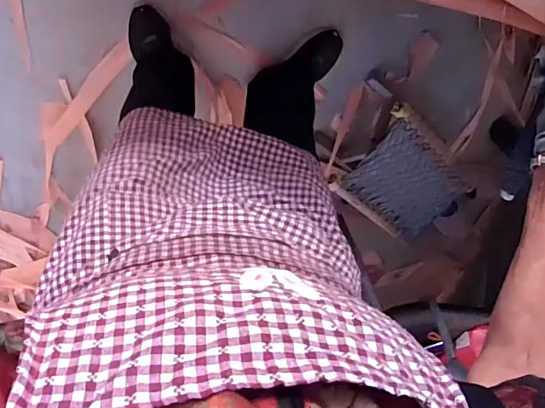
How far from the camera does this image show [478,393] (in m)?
0.23

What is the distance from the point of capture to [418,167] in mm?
1056

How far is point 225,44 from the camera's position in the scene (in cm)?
107.5

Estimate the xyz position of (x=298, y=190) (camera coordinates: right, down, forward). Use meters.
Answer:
(0.035, -0.018, 0.643)

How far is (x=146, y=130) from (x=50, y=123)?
605 millimetres

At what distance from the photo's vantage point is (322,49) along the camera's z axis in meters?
1.06

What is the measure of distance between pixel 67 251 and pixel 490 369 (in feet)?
1.43

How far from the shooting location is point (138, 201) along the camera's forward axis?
1.714 ft

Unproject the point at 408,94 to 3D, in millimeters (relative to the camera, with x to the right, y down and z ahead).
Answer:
(373, -277, 1200)

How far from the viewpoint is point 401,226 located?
1.16 metres

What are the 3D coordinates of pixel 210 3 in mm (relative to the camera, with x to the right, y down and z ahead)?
(-126, -468, 1030)

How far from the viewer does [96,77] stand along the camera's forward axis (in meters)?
1.04

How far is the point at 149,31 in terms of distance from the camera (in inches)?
38.94

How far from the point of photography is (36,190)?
117.5 cm
